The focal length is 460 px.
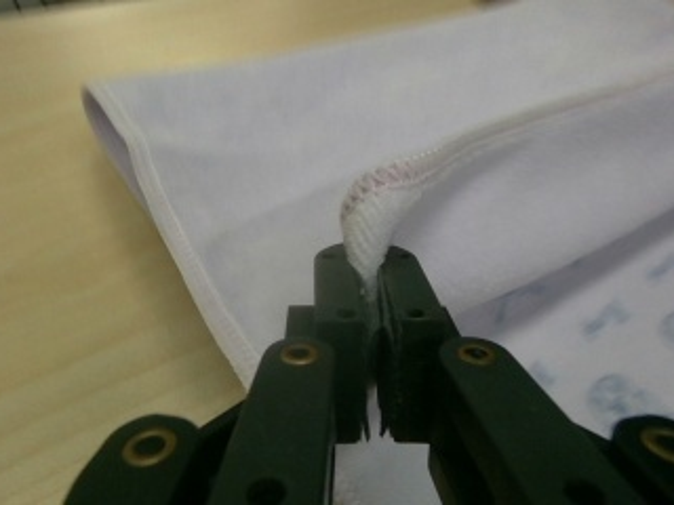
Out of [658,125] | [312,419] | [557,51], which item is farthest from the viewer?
[557,51]

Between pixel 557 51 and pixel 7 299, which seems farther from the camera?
pixel 557 51

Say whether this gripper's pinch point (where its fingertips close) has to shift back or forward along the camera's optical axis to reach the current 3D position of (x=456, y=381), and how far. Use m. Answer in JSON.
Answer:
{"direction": "back", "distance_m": 0.049}

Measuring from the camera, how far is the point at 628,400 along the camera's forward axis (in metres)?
0.17

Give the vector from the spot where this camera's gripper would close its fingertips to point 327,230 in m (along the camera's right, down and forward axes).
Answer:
(-0.009, -0.017, 0.078)

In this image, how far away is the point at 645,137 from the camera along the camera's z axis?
0.19 metres

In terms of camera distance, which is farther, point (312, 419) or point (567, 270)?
point (567, 270)

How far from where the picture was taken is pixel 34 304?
0.18 m

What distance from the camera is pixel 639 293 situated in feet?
0.65

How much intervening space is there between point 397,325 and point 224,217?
0.403ft

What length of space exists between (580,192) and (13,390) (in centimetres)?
22.1

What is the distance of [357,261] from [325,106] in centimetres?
14.9

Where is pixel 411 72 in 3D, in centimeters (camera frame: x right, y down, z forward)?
(4.2, -10.1, 25.9)

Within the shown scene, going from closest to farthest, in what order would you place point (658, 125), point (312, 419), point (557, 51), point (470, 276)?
point (312, 419)
point (470, 276)
point (658, 125)
point (557, 51)

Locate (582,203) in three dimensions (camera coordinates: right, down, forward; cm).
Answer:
(9.3, -1.9, 17.7)

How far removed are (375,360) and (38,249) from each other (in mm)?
171

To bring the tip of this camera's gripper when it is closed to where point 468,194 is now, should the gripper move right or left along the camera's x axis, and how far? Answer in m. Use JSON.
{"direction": "right", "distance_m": 0.038}

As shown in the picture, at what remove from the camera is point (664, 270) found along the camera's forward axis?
0.21 metres

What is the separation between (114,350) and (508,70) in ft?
0.82

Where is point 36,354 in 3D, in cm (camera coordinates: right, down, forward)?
(-11.3, 3.8, 16.6)

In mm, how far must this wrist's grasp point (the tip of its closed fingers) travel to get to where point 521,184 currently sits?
86

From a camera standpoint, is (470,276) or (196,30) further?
(196,30)

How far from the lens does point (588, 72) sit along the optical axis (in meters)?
0.28

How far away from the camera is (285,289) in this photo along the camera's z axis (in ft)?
0.58

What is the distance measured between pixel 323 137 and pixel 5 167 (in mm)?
155

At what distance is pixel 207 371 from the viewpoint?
6.76 inches

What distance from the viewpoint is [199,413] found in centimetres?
16.2
